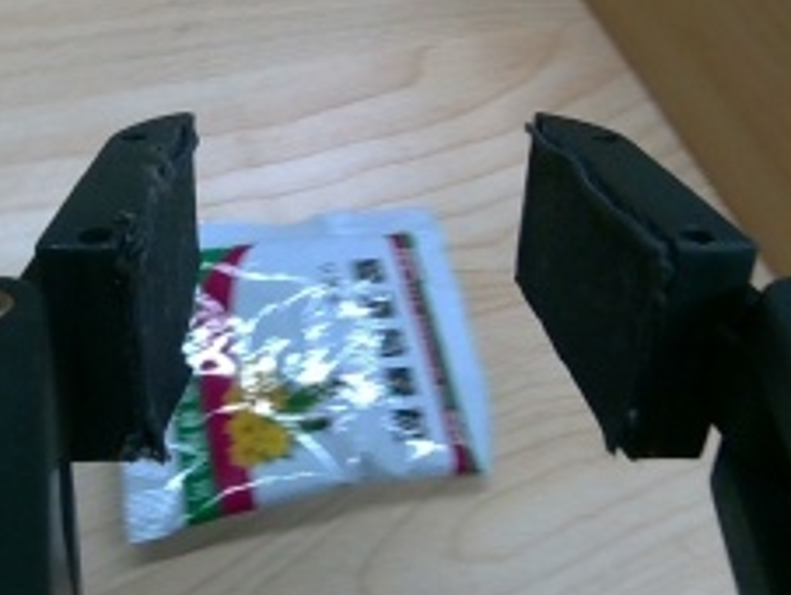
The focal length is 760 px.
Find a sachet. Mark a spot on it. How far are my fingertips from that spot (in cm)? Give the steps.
Where the fingertips would meet: pixel (379, 210), depth: about 11.2 cm
Sachet: pixel (323, 369), depth: about 16.0 cm
Forward = object depth - fingertip depth = 16.0 - 11.2 = 4.8 cm
Right of the fingertips: about -0.7 cm
Down from the fingertips: about 3.4 cm
Distance = sqrt(forward^2 + right^2 + down^2) = sqrt(4.8^2 + (-0.7)^2 + 3.4^2) = 5.9 cm
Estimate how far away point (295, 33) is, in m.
0.221
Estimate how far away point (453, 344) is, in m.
0.175
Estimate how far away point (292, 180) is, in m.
0.195
